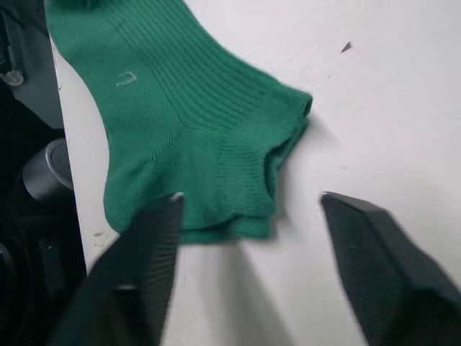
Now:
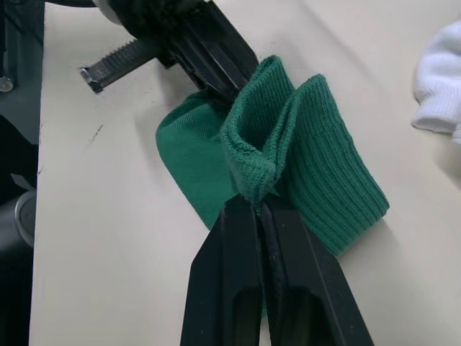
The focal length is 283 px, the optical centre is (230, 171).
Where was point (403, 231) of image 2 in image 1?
[441, 62]
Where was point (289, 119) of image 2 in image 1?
moved
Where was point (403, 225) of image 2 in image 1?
[441, 57]
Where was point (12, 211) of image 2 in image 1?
[46, 159]
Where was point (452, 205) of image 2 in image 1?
out of view
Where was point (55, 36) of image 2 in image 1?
out of view
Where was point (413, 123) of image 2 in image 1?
out of view
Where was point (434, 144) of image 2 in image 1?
out of view
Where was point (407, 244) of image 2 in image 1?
[447, 73]
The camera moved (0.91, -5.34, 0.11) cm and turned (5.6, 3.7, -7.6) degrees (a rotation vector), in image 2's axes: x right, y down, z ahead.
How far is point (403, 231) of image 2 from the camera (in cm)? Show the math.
Same point in image 1: (441, 62)
Lens distortion: small
With the camera's turn undone = (441, 62) rotated by (-5.6, -3.7, 7.6) degrees = (419, 122)
Parallax in y = 122 - 231 = -109 px
Pixels from centre = 122 - 171 = -49 px
Depth = (focal length * move down - pixels from centre * move ahead) / parallax = (283 * (-5.34) - (-49) * 0.11) / (-109) = (-1511.22 - (-5.39)) / (-109) = -1505.83 / (-109) = 13.8 cm
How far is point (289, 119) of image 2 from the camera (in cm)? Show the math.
Same point in image 1: it moved, so can't triangulate
Depth ~ 10.2 cm
